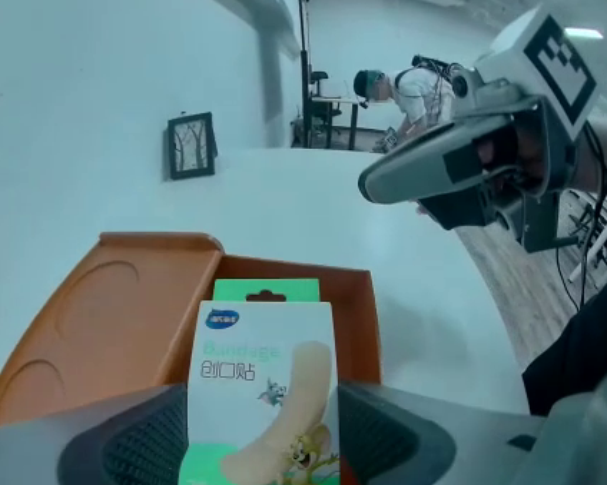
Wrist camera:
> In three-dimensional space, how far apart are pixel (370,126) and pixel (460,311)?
Close to 412.0 cm.
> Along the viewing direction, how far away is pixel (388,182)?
I'd say 14.9 cm.
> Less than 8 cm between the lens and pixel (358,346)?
no
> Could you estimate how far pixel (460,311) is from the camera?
Pixel (460,311) sits about 24.4 cm away.
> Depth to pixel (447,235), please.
Roughly 36.8 cm.
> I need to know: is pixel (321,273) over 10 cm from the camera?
yes
